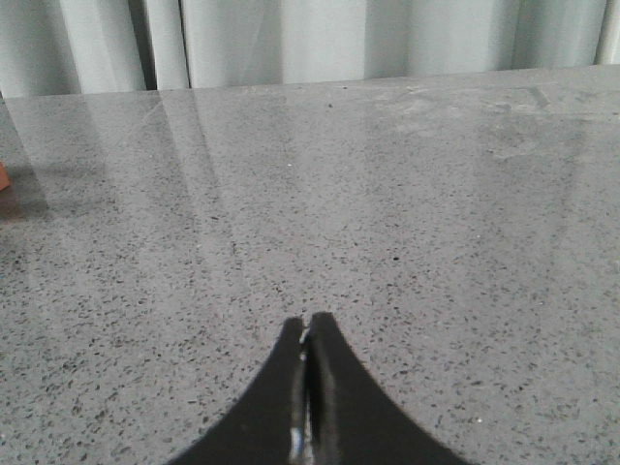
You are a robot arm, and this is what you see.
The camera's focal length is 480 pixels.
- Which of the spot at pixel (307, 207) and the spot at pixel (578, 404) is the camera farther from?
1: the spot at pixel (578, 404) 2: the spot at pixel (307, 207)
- 2: the spot at pixel (307, 207)
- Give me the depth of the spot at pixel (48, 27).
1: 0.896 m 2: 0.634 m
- 2: 0.634 m
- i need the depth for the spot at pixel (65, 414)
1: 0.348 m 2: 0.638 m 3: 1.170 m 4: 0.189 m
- 4: 0.189 m
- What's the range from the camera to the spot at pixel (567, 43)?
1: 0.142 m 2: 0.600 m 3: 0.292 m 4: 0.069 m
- 2: 0.600 m
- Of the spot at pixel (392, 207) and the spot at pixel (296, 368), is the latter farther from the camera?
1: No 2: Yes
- 1: No
